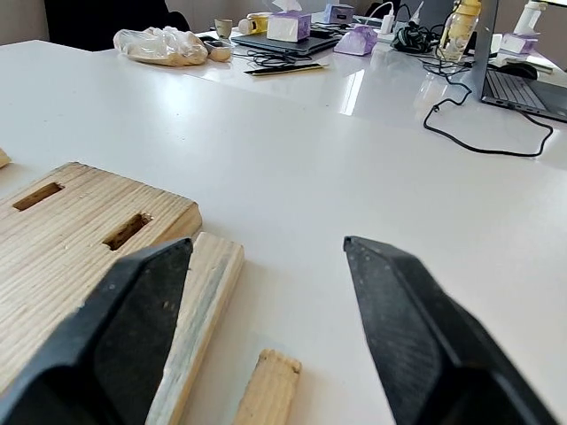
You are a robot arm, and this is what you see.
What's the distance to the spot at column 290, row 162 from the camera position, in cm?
~32.7 centimeters
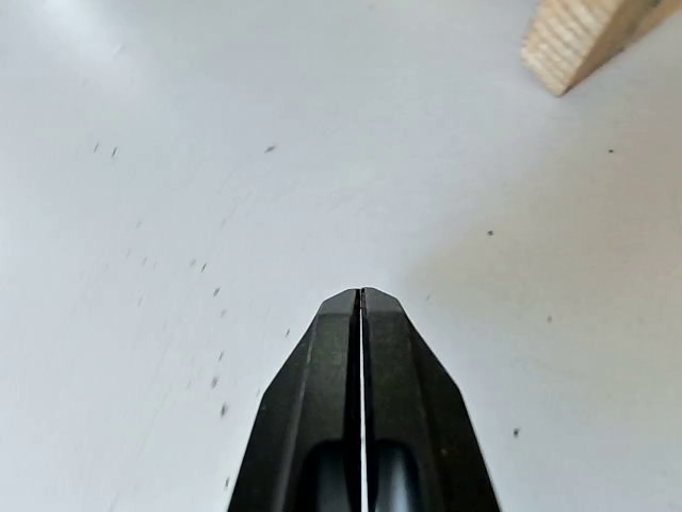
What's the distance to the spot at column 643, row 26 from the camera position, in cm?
~12.0 centimeters
